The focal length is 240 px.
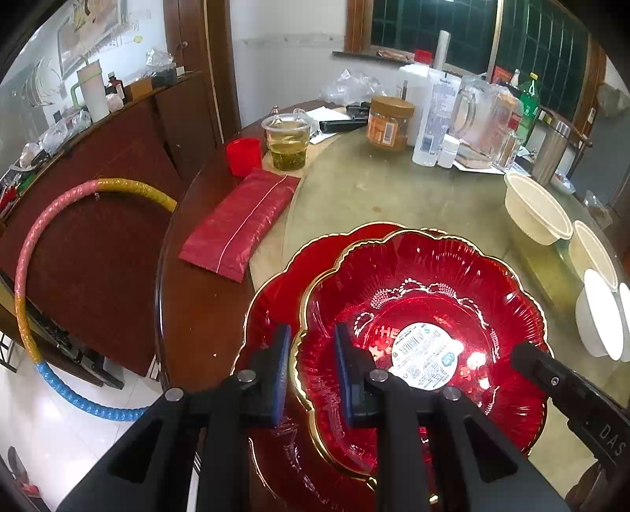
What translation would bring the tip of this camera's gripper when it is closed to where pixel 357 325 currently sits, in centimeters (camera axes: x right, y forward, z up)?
(2.6, 0.8, 0.0)

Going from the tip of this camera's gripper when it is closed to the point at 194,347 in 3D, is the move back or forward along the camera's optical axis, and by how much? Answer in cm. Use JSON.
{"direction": "forward", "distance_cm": 5.6}

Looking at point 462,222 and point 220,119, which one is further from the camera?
point 220,119

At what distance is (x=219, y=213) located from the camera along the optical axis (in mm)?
262

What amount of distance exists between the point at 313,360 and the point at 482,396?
11.1 centimetres

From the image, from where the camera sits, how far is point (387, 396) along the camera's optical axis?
66 millimetres

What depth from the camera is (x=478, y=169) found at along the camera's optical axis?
0.34m

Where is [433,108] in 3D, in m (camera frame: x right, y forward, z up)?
(0.167, 0.254, 0.218)

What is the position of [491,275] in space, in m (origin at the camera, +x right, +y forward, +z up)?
(0.123, 0.135, -0.006)

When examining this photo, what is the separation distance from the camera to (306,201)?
0.29 meters

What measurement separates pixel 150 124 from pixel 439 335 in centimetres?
114.9

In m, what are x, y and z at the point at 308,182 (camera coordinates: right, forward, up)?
(-0.006, 0.319, 0.115)

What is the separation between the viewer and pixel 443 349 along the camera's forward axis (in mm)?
125

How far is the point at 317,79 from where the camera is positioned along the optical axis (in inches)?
47.92

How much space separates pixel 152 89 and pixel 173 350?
1103 millimetres

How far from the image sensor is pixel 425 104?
0.25 metres

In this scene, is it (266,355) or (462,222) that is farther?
(462,222)

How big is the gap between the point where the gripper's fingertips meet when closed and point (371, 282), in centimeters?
4.7

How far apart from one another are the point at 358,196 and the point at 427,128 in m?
0.15

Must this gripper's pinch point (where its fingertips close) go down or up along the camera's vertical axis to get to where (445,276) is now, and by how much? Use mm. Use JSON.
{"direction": "up", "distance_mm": 28}

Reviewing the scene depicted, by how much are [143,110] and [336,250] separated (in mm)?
1061

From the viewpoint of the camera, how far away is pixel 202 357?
0.597 ft

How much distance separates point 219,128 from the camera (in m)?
1.24

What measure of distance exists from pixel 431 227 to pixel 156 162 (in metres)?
1.06

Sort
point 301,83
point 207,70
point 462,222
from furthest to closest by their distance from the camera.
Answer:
point 301,83
point 207,70
point 462,222

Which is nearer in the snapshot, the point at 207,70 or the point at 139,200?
the point at 139,200

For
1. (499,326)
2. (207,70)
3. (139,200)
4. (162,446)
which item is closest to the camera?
(162,446)
